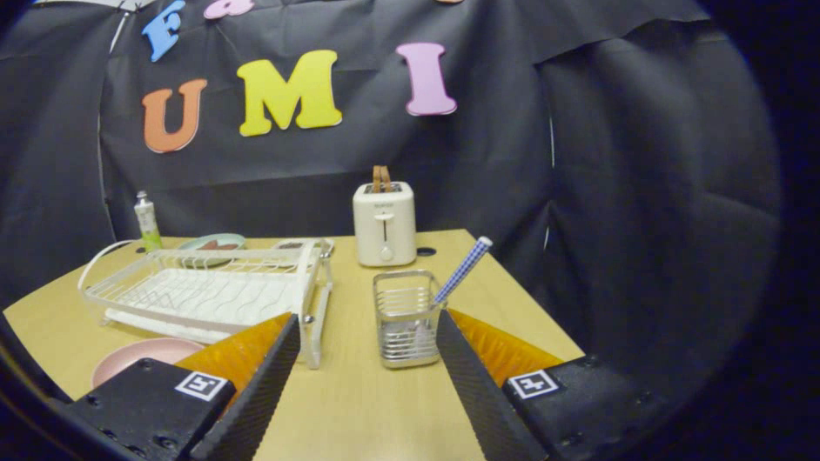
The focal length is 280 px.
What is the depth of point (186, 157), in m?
0.830
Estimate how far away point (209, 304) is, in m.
0.387
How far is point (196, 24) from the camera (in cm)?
71.7
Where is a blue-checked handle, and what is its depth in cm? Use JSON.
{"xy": [462, 270], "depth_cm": 23.8}
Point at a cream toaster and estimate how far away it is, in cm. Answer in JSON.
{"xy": [384, 223], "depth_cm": 54.3}
